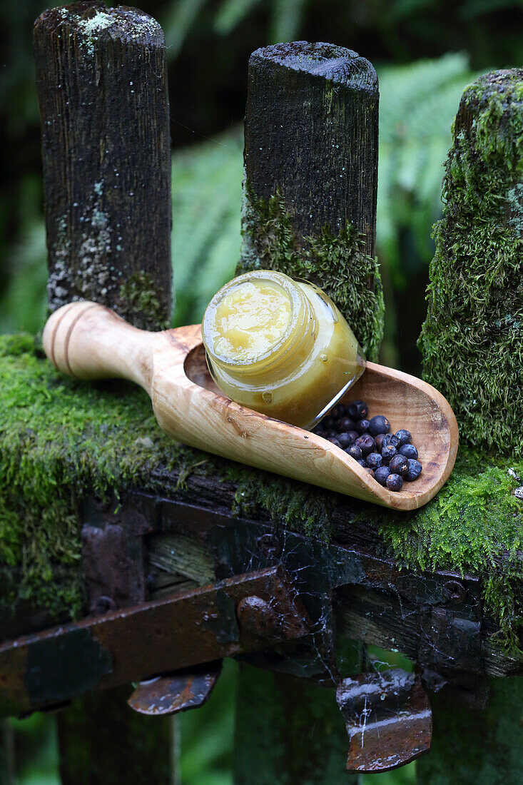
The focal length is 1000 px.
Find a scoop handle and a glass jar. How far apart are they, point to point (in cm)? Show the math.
Scoop handle: pixel (98, 345), depth ≈ 50.8 cm
Glass jar: pixel (280, 347), depth ≈ 42.2 cm
Difference across the image ≈ 9.2 cm
Depth difference = 50.8 - 42.2 = 8.6 cm
Straight-line distance = sqrt(difference across the image^2 + depth difference^2) = sqrt(9.2^2 + 8.6^2) = 12.6 cm
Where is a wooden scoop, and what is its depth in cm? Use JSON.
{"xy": [247, 428], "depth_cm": 43.3}
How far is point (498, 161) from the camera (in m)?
0.420
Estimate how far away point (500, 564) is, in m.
0.412
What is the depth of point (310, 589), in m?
0.456
